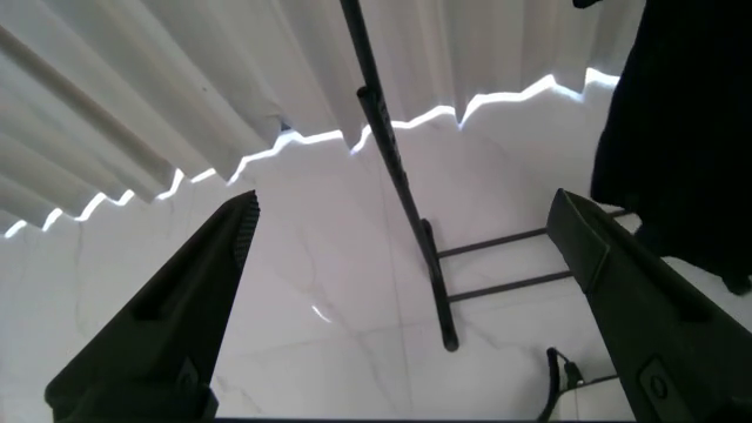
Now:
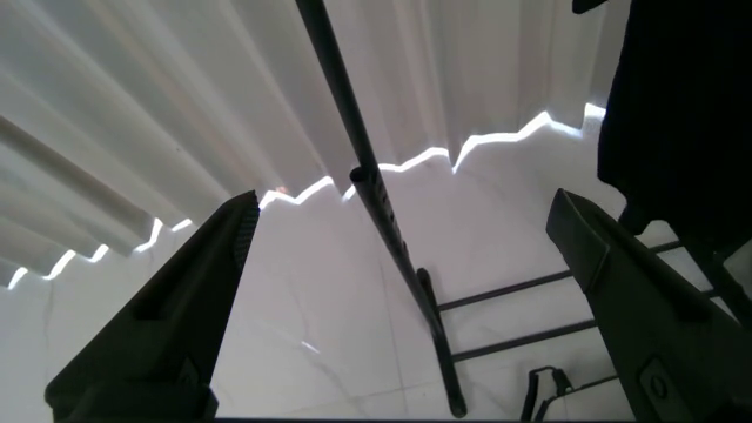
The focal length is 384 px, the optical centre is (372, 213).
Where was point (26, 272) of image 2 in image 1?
[60, 213]
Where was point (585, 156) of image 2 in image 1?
[585, 124]
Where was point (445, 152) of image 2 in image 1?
[452, 110]
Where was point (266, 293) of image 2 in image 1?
[277, 238]
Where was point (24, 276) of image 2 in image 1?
[58, 217]
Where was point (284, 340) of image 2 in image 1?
[294, 280]
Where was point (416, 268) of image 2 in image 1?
[419, 219]
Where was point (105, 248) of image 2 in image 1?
[130, 193]
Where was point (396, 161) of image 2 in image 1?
[404, 118]
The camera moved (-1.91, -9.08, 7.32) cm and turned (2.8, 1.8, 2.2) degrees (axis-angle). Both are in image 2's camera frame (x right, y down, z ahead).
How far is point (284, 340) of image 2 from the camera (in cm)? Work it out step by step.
Same point in image 1: (294, 280)
Lens distortion: small
Without the rotation = (294, 280) rotated by (-2.8, -1.8, -2.2) degrees = (284, 303)
Parallax in y = 303 - 340 = -37 px
Pixels from centre = 303 - 213 = 90 px
Depth = (focal length * move down - pixels from centre * move ahead) / parallax = (384 * (-9.08) - 90 * 7.32) / (-37) = (-3486.72 - 658.8) / (-37) = -4145.52 / (-37) = 112.0 cm
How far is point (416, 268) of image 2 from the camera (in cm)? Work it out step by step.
Same point in image 1: (419, 219)
Lens distortion: small
Without the rotation = (419, 219) rotated by (-2.8, -1.8, -2.2) degrees = (407, 236)
Parallax in y = 236 - 268 = -32 px
Pixels from centre = 236 - 213 = 23 px
Depth = (focal length * move down - pixels from centre * move ahead) / parallax = (384 * (-9.08) - 23 * 7.32) / (-32) = (-3486.72 - 168.36) / (-32) = -3655.08 / (-32) = 114.2 cm
